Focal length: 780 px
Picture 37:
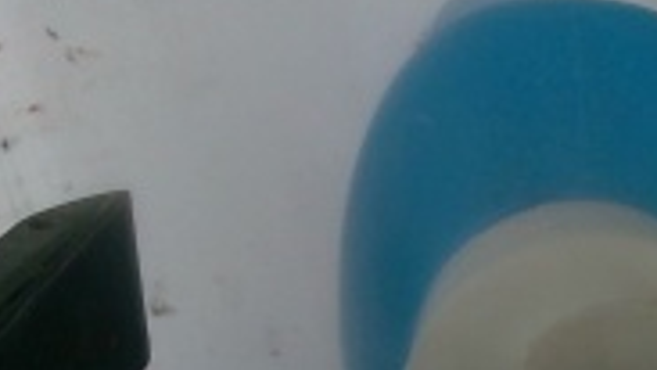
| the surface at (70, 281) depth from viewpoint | 8.3 centimeters |
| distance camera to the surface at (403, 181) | 8.5 centimeters |
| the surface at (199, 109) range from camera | 25.6 centimeters |
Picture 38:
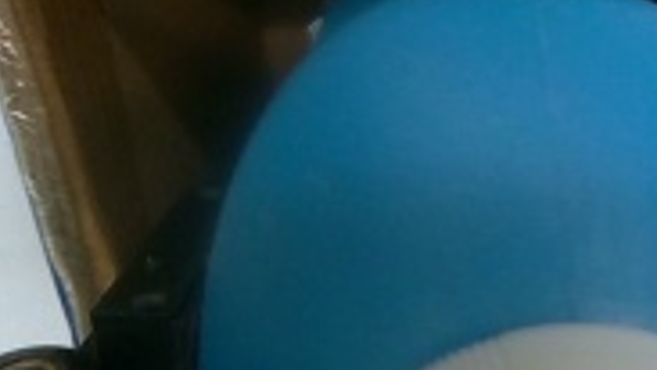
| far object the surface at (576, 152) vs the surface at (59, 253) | the surface at (59, 253) |
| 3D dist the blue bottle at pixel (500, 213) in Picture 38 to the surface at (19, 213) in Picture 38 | 24.9 centimeters |
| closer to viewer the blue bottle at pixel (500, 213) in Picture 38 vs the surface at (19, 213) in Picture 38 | the blue bottle at pixel (500, 213) in Picture 38 |
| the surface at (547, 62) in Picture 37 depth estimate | 8.4 centimeters |
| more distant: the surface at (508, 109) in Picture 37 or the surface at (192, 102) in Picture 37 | the surface at (192, 102) in Picture 37 |
